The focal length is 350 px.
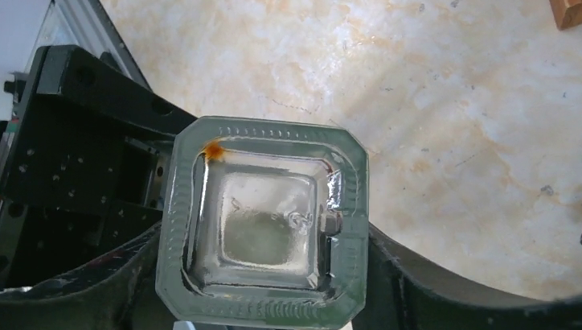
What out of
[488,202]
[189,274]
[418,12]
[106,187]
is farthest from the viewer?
[418,12]

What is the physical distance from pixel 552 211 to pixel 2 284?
31.3cm

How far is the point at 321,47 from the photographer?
13.25 inches

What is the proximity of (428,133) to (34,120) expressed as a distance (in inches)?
10.43

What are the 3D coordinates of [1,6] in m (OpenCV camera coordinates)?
(-0.506, -0.276, 0.580)

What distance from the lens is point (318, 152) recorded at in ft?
0.359

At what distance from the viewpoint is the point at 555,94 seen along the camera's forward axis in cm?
24.4

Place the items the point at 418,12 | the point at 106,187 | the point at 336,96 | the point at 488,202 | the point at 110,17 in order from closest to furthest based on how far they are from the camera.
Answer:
the point at 106,187 < the point at 488,202 < the point at 418,12 < the point at 336,96 < the point at 110,17

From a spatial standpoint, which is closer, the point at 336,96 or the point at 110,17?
the point at 336,96

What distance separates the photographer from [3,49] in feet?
2.091

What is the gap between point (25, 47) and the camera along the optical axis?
0.660 meters

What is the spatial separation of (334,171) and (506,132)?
210mm

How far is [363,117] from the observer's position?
31.7 centimetres

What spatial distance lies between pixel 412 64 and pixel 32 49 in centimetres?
73.8

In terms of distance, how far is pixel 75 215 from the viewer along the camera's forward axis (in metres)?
0.149

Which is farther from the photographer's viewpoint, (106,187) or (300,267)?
(106,187)

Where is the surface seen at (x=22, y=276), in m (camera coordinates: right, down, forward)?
(-0.104, 0.043, 0.127)

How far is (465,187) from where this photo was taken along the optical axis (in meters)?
0.276

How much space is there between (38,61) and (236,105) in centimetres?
27.6

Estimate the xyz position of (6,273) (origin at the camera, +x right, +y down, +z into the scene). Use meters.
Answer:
(-0.103, 0.039, 0.120)

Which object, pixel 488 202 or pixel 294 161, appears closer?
pixel 294 161

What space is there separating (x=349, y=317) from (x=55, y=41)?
2.443ft

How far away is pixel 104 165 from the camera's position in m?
0.151
